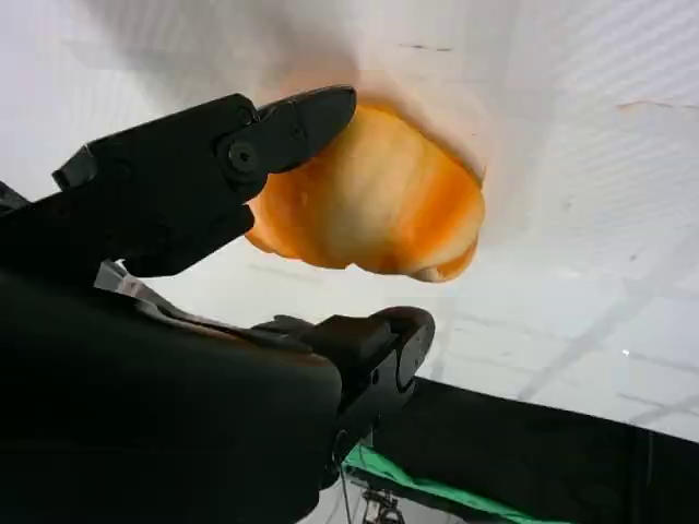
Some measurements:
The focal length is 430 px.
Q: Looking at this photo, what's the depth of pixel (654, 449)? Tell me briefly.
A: Roughly 25.2 in.
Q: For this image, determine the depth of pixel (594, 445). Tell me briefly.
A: Close to 26.1 in.
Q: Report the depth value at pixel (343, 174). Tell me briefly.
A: Close to 5.3 in.
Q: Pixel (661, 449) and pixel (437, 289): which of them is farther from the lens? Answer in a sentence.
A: I'd go with pixel (661, 449).
